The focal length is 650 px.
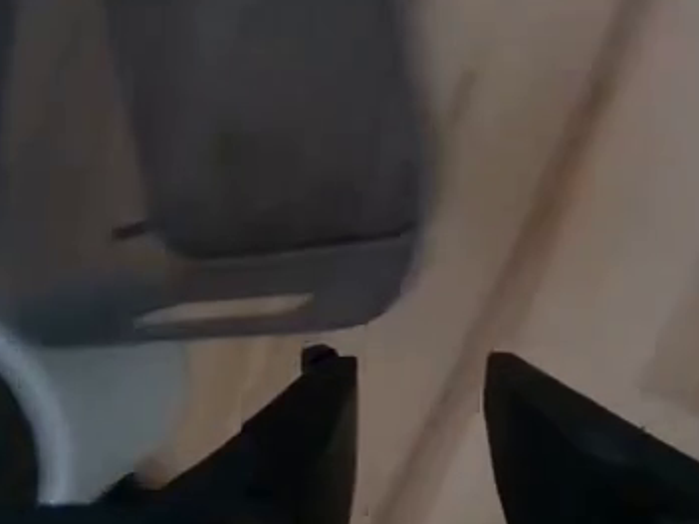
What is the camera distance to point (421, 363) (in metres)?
0.240

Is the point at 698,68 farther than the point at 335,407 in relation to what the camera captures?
Yes

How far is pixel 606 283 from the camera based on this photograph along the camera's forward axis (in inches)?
8.49

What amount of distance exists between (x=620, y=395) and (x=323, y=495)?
7.14 inches

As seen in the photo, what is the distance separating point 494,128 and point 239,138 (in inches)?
3.66

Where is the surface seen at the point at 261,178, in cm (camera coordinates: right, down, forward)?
(-3.2, -3.1, 24.3)

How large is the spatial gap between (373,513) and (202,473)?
21.1 cm

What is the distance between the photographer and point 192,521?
0.036 m

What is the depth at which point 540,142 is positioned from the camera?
0.701 feet

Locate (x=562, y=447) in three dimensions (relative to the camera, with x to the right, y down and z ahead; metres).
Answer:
(0.025, 0.022, 0.075)

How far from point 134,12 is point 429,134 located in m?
0.120

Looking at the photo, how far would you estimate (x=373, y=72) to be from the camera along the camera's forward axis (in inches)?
8.82

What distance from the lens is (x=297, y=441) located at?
0.235 feet

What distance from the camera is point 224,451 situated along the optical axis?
2.74 inches

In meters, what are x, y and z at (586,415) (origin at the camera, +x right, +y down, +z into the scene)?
(0.030, 0.019, 0.080)

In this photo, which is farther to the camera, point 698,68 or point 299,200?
point 299,200

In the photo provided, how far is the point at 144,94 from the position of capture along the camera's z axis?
0.250m

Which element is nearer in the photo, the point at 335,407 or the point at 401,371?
the point at 335,407

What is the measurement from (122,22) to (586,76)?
16.9 centimetres

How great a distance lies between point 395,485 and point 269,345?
0.243 ft

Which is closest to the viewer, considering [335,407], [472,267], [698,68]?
[335,407]

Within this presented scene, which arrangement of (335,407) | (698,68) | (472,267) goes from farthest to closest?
(472,267) > (698,68) > (335,407)

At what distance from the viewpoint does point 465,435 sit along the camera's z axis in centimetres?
24.0
